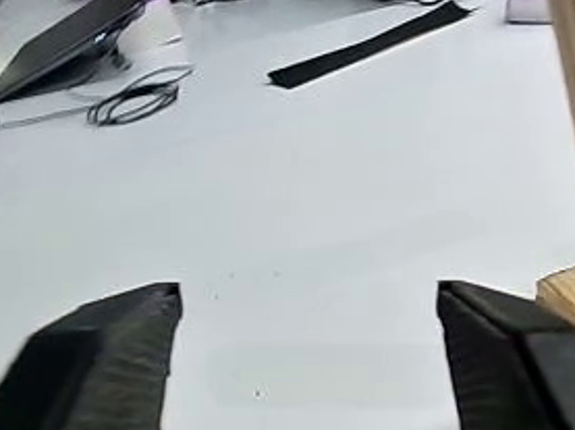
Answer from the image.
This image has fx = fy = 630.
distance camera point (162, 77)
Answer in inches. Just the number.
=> 30.8
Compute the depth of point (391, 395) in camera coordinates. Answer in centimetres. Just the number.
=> 27.0
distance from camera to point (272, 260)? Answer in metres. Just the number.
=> 0.382
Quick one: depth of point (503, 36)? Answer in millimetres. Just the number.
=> 672
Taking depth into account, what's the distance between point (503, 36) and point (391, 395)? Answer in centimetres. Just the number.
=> 51.4
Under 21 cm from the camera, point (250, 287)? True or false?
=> false
